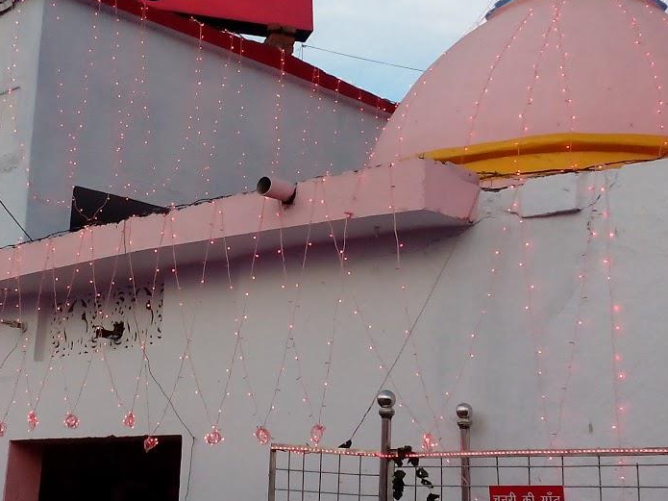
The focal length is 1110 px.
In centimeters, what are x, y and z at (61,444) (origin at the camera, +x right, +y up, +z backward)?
(-206, -147, -825)

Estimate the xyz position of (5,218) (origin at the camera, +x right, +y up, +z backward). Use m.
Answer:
(-2.71, 0.26, -8.99)

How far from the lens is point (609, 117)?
672 centimetres

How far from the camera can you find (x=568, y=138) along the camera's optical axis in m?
6.63

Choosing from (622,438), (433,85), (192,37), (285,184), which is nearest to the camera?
(622,438)

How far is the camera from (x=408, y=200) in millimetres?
5639

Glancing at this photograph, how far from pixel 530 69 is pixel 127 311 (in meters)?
3.06

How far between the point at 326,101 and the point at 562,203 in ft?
21.1

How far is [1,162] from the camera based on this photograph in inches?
362

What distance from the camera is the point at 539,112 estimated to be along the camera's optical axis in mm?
6779

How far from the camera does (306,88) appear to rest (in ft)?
37.8

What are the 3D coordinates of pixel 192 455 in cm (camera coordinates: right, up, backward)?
(-87, -126, -678)

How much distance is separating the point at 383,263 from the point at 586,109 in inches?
64.5

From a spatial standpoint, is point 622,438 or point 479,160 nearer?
point 622,438

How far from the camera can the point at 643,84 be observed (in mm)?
6905

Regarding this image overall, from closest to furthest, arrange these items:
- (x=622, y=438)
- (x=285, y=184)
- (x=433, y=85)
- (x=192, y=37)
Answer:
(x=622, y=438)
(x=285, y=184)
(x=433, y=85)
(x=192, y=37)

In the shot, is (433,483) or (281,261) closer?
(433,483)

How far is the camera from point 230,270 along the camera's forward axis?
22.8 feet

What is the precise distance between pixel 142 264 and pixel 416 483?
2.61m

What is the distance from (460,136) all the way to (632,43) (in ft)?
4.11

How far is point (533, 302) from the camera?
5.55m

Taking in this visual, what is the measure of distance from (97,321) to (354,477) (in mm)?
2593

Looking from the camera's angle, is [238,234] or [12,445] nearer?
[238,234]
